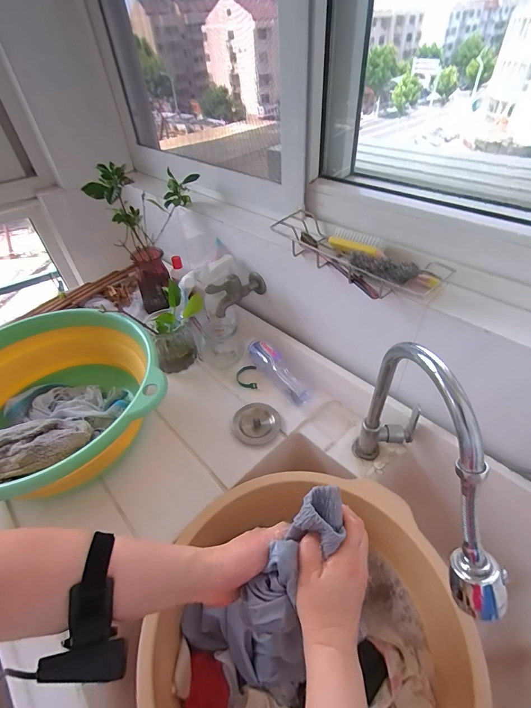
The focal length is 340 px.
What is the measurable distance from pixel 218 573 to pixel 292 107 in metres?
0.643

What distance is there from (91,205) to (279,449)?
856mm

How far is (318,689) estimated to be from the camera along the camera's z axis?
0.281 m

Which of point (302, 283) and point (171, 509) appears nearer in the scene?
point (171, 509)

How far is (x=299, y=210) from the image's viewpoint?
60.5cm

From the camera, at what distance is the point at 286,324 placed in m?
0.797

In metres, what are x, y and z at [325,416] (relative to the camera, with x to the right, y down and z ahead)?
(0.113, 0.117, 0.636)

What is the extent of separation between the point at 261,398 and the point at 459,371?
1.128ft

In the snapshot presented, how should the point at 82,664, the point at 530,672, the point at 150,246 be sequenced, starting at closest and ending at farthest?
the point at 82,664 < the point at 530,672 < the point at 150,246

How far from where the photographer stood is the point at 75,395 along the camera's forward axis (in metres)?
0.647

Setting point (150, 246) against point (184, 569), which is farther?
point (150, 246)

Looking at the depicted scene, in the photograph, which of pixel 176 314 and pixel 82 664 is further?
pixel 176 314

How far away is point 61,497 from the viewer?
52.9cm

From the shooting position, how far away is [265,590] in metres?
0.350

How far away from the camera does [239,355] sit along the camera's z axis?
0.721 meters

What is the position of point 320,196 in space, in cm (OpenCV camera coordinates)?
(9.6, -27.5, 59.2)

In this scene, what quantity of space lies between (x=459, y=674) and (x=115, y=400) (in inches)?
25.15

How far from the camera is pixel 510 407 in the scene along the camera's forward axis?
482 millimetres

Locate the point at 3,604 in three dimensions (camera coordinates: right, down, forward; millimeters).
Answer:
(-217, 207, 279)

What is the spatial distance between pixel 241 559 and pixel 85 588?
0.145m

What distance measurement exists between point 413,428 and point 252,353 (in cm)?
34.5

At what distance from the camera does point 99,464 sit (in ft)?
1.719

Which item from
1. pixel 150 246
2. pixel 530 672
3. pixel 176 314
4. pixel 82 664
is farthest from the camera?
pixel 150 246
